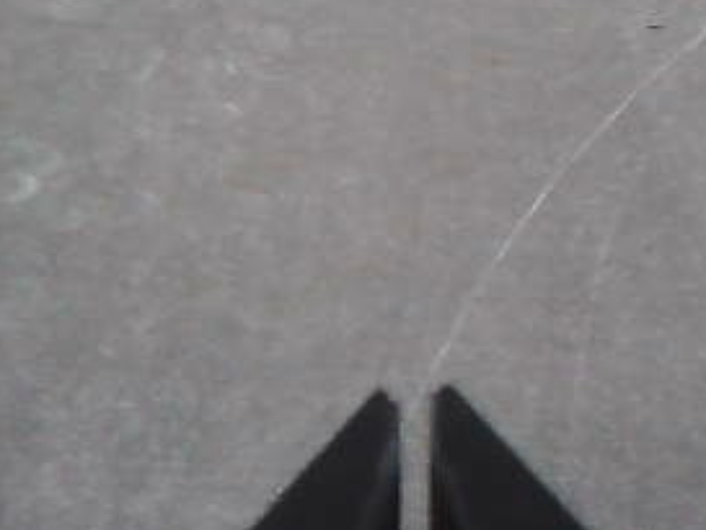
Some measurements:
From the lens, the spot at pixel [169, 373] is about 0.292 m away.
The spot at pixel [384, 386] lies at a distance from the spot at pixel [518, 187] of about 0.099 m.
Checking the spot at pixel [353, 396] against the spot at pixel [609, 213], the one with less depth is the spot at pixel [353, 396].
